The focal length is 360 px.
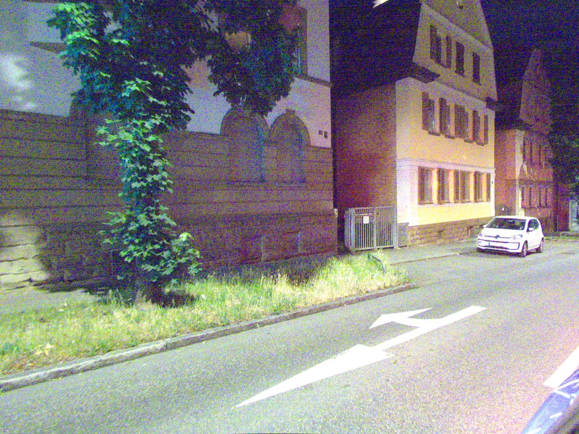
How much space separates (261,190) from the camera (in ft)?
31.4

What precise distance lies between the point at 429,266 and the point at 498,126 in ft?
59.9

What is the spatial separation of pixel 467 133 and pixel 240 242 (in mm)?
15374

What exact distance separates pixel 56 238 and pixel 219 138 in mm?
4061

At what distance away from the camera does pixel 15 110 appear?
5.95 meters

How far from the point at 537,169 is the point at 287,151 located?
23983 mm

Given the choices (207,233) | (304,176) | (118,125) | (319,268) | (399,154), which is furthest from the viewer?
(399,154)

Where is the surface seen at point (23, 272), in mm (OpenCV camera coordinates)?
(-4599, 922, 6058)

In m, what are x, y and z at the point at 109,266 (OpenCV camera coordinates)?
(-3.51, 0.92, 6.89)

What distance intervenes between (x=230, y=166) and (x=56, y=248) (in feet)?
14.0

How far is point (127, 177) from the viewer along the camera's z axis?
447cm

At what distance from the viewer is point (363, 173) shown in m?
16.5

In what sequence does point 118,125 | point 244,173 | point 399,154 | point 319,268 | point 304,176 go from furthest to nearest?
point 399,154 → point 304,176 → point 244,173 → point 319,268 → point 118,125

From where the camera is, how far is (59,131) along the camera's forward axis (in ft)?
21.0

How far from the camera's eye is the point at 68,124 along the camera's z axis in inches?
257

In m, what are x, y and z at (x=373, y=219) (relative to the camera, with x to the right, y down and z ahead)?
(3.06, 0.10, 13.18)

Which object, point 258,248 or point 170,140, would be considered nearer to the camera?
point 170,140

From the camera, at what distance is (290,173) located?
1051cm

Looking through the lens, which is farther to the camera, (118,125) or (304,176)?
(304,176)

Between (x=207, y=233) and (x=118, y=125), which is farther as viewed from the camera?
(x=207, y=233)

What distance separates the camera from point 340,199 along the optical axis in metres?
17.5

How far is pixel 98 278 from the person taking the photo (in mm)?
6892

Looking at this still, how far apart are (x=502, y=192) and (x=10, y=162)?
86.3ft
